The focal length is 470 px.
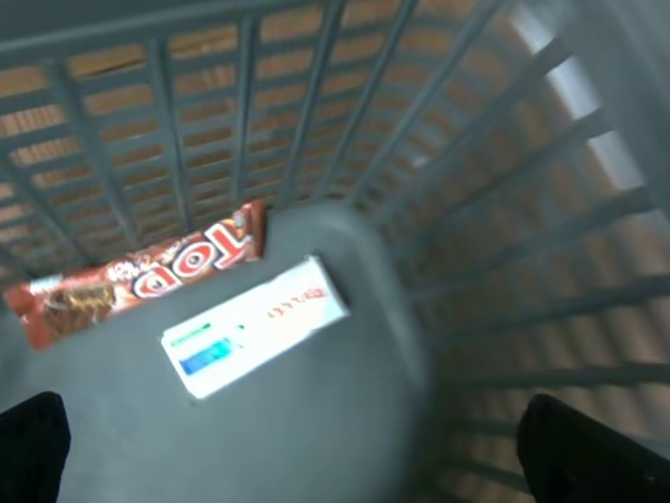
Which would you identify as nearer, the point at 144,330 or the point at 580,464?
the point at 580,464

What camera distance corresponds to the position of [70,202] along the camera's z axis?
23.4 centimetres

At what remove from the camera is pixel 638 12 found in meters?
0.17

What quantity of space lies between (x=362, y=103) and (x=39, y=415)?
0.22m

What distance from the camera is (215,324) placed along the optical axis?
0.34 meters

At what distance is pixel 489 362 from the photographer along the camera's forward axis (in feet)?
1.02

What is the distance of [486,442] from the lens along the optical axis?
12.57 inches

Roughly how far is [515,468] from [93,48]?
307 millimetres

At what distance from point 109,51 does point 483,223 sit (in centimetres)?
20.8

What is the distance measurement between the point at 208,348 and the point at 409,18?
0.25m

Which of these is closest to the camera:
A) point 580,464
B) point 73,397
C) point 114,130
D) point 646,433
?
point 580,464

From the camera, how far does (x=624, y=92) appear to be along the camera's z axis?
0.19 metres

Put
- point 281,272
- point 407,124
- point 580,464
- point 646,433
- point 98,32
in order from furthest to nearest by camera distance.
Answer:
point 281,272, point 407,124, point 646,433, point 98,32, point 580,464

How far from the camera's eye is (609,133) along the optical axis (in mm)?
197

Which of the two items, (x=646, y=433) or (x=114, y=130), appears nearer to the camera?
(x=114, y=130)

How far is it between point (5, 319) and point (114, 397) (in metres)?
0.10

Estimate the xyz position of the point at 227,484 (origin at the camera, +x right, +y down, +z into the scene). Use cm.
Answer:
(-7.5, 16.2, 31.9)

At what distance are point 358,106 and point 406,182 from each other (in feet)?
0.24

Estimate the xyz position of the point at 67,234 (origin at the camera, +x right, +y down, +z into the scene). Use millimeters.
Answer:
(-157, -10, 262)

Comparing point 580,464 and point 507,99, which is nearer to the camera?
point 580,464

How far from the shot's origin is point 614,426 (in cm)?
23.9

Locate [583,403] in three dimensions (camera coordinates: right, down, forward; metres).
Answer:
(0.126, 0.078, 0.252)

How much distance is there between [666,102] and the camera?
177 mm
